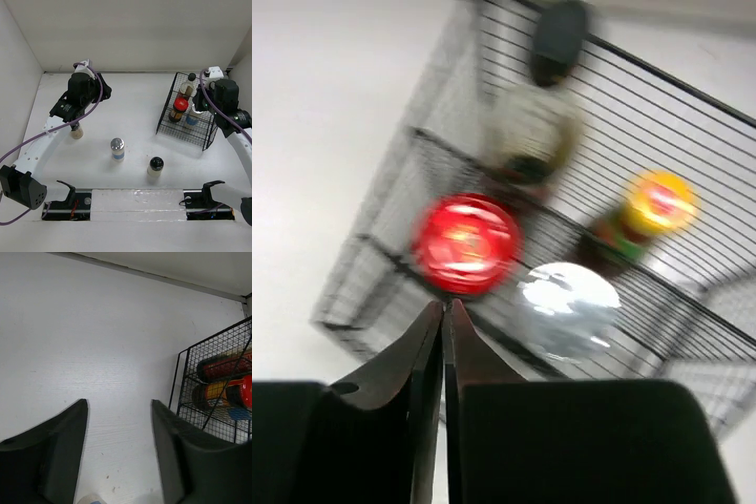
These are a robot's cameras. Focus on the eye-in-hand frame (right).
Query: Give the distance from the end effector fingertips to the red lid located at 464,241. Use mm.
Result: 112
